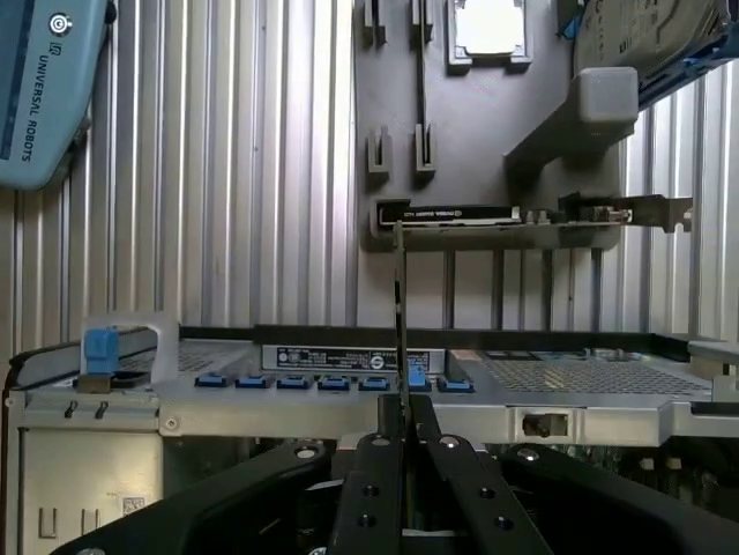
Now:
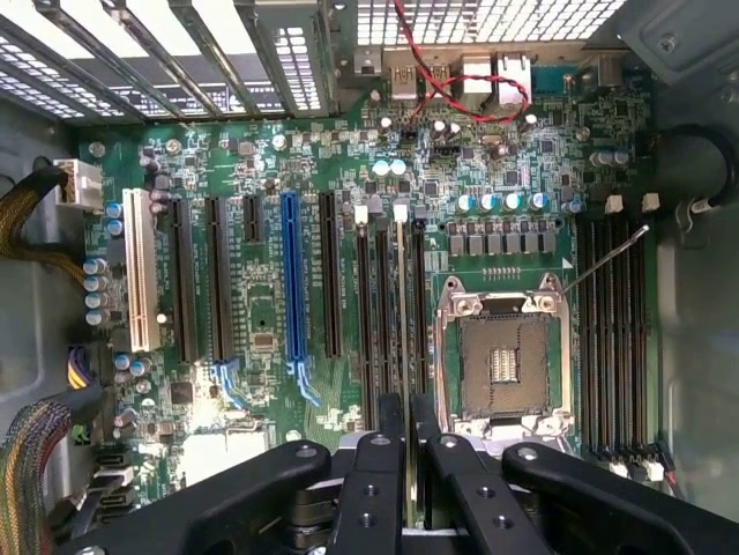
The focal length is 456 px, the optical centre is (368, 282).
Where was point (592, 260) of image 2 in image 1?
hidden
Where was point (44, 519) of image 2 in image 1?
out of view
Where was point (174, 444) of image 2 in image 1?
out of view
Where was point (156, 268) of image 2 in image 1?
hidden
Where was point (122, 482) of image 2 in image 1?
out of view
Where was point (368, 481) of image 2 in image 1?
on the gripper
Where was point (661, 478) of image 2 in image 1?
out of view
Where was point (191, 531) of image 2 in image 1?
on the gripper
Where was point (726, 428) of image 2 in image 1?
out of view
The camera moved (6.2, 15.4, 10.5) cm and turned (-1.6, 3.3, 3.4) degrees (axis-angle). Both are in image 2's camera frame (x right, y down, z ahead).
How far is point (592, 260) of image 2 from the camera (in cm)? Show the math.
Match in image 1: hidden, so can't triangulate
Depth ≈ 25.8 cm
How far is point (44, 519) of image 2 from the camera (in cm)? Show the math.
Match in image 1: out of view, so can't triangulate
Depth ≈ 18.2 cm
